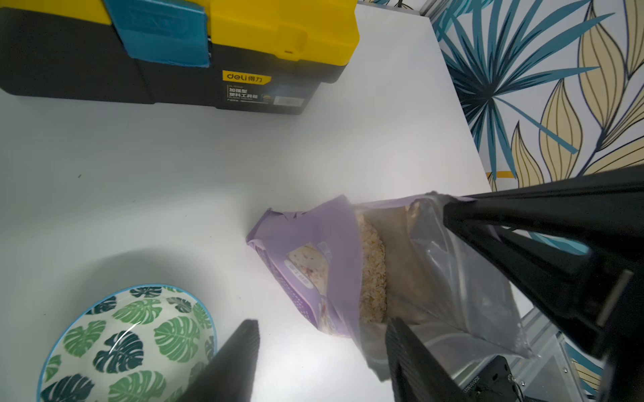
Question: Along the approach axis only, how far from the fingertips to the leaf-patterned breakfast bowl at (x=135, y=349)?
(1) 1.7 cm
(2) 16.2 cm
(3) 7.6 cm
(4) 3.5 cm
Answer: 3

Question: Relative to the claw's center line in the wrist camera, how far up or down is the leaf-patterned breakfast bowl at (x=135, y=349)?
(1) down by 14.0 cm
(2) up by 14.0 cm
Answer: 1

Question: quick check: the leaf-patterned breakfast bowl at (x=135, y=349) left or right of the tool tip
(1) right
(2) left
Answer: 2

